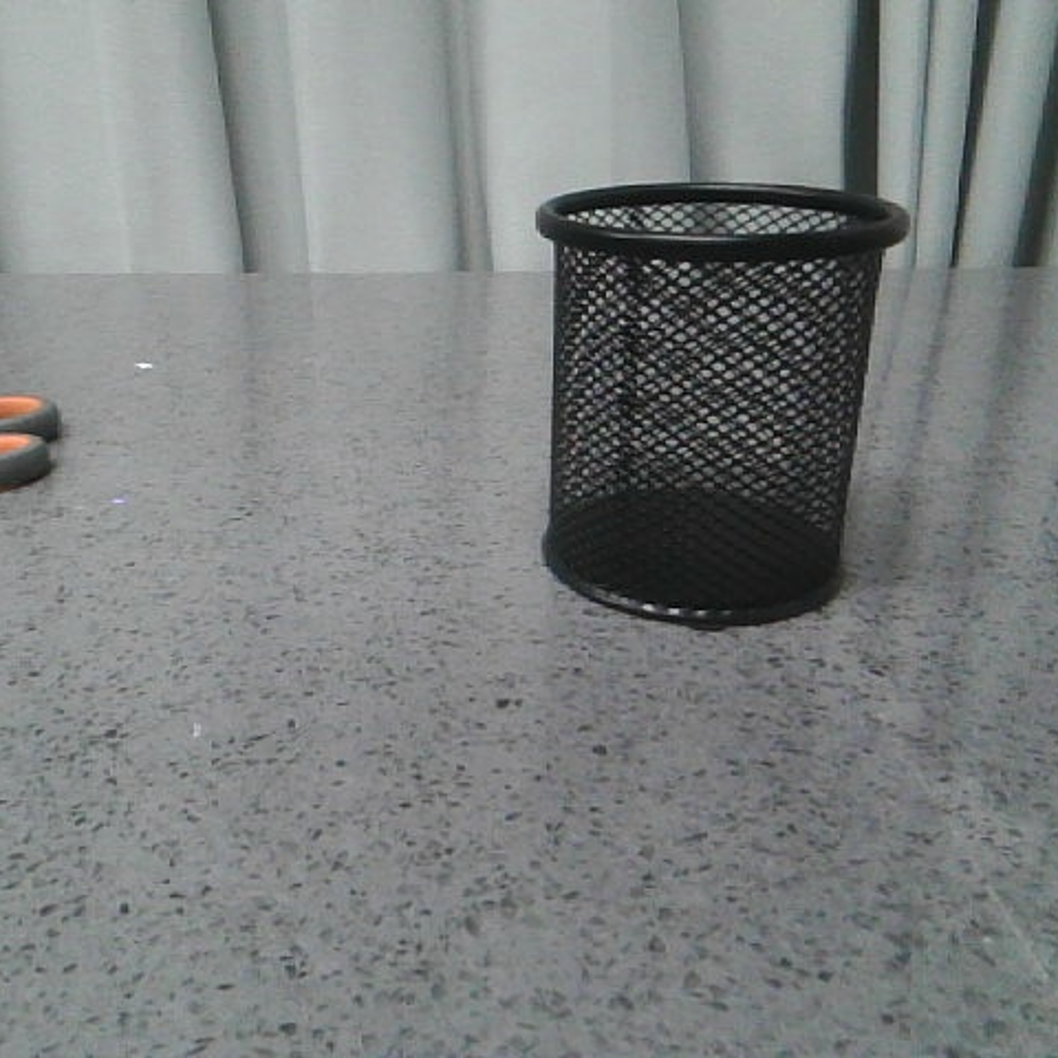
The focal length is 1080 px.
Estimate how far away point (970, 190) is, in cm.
68.1
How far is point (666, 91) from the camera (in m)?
0.631
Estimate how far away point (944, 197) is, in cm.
66.8
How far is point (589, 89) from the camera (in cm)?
62.7
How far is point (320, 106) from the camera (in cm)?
63.4
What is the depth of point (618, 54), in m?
0.616
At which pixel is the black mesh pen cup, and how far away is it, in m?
(710, 389), 0.249 m
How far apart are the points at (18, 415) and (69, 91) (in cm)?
35.8
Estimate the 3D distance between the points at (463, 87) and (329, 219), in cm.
12.6
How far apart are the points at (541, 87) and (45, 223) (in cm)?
32.7
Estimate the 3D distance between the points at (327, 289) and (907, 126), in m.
0.364
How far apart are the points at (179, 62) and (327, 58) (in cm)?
8.5
